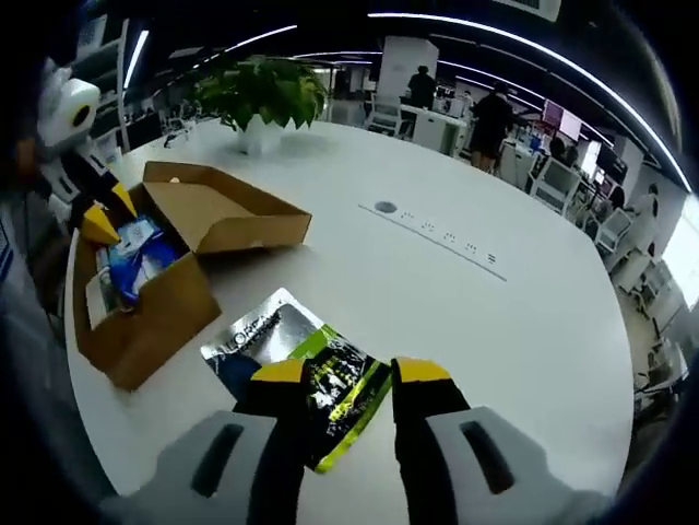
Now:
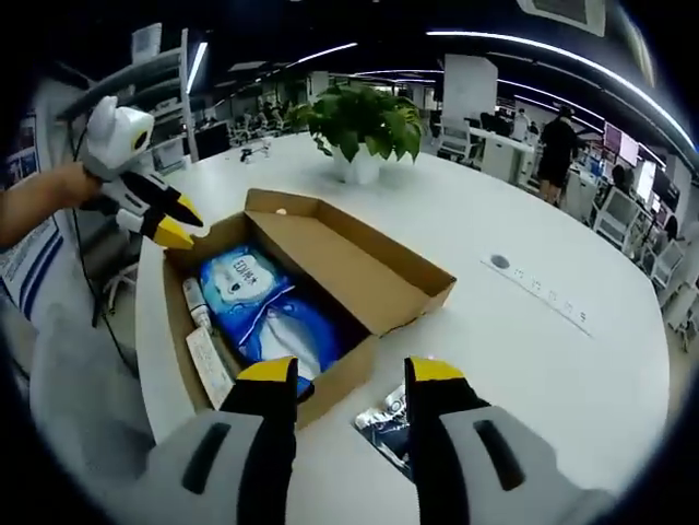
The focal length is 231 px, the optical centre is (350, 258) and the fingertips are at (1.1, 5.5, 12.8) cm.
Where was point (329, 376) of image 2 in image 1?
[154, 288]
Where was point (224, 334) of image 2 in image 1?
[115, 282]
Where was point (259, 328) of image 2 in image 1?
[136, 272]
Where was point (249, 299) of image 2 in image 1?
[134, 250]
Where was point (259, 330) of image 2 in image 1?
[136, 274]
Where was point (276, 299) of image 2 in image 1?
[148, 245]
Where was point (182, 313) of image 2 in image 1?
[90, 272]
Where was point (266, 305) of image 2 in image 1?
[141, 250]
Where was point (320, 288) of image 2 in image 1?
[174, 229]
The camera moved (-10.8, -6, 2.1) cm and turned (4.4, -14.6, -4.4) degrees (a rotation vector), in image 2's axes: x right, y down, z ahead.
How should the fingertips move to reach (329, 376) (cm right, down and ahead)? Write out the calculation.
In image 1: (154, 288)
Lens distortion: too large to triangulate
Depth ≈ 14.9 cm
Right of the camera ≈ -1.5 cm
Down from the camera ≈ 8.5 cm
From the fingertips = (right, down, depth) - fingertips = (-1.5, 8.5, 14.9) - (1.1, 5.5, 12.8) = (-2.6, 3.0, 2.1) cm
Would the fingertips close on that exact spot? no
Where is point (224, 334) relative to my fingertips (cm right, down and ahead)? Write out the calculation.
In image 1: (115, 282)
Lens distortion: too large to triangulate
Depth ≈ 25.5 cm
Right of the camera ≈ -16.3 cm
Down from the camera ≈ 9.8 cm
From the fingertips = (right, down, depth) - fingertips = (-16.3, 9.8, 25.5) - (1.1, 5.5, 12.8) = (-17.4, 4.3, 12.7) cm
Would the fingertips close on that exact spot? no
